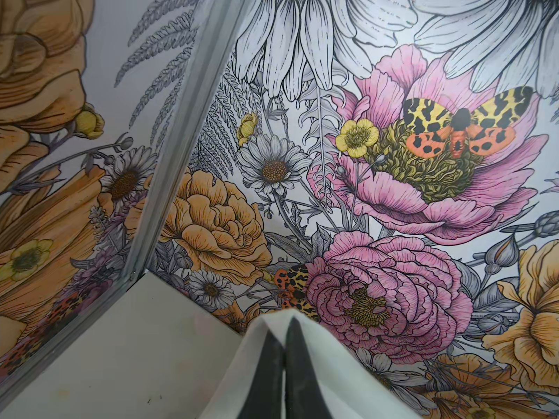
Q1. Give me the range from the camera to the spot at pixel [256, 255]. Reply in plain English.
A1. I'd estimate 52.9cm.

Q2. please estimate depth for the spot at pixel [403, 231]
Reply in plain English.
A2. 41.9cm or so.

Q3. Which of the spot at pixel [397, 187] and the spot at pixel [40, 140] is at the front, depth-wise? Reply in plain English.
A3. The spot at pixel [40, 140], by the look of it.

Q4. what is distance between the spot at pixel [26, 176] and the spot at pixel [544, 325]
Reply in plain English.
A4. I'd say 78.7cm.

Q5. What depth does the camera see the spot at pixel [557, 121] at? Reply in plain English.
A5. The spot at pixel [557, 121] sits about 30.2cm away.

Q6. Along the viewing direction, how far away is the spot at pixel [26, 176]? Reply in plain English.
A6. About 23.6cm.

Q7. camera to the spot at pixel [544, 325] distance pls
Reply in plain English.
A7. It's about 42.3cm away.

